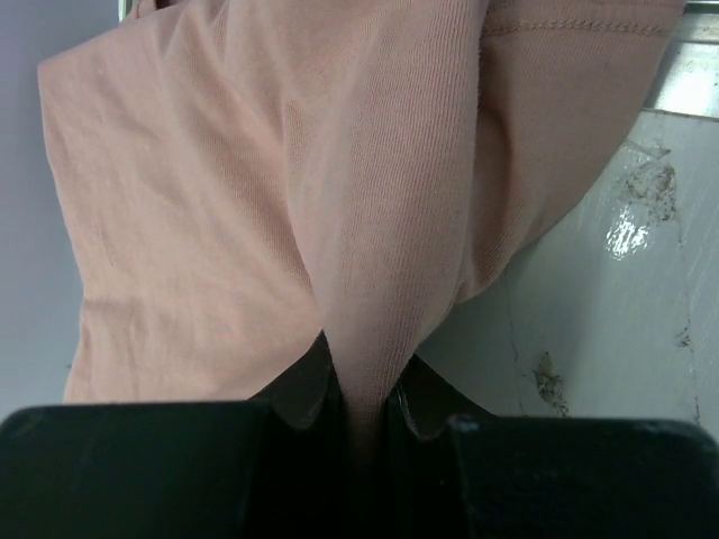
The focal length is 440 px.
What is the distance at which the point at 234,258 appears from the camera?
0.17m

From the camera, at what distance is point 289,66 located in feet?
0.45

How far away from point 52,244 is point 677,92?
0.30 metres

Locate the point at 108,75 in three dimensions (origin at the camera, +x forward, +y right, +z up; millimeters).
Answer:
(207, -123, 95)

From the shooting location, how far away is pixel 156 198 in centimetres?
20.0

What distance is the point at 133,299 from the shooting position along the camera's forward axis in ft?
0.71

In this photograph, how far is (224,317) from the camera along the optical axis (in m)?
0.18

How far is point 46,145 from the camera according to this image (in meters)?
0.23

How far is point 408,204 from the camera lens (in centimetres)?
9.2

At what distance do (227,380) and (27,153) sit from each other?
169 millimetres

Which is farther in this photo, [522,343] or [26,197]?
[26,197]

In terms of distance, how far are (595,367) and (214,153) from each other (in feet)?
0.49

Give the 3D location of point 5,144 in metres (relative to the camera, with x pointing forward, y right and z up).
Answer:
(0.221, -0.184, 0.067)

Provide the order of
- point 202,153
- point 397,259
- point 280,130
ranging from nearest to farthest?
point 397,259, point 280,130, point 202,153

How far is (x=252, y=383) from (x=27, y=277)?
0.17m

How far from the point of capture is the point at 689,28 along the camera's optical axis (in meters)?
0.10

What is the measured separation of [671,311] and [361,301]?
0.08 meters

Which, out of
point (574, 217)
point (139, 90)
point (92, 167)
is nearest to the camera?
point (574, 217)

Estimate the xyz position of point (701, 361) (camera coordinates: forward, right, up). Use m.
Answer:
(0.106, 0.081, -0.021)

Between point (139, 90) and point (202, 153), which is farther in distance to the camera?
point (139, 90)

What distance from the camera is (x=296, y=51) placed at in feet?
0.44

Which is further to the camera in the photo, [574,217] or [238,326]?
[238,326]
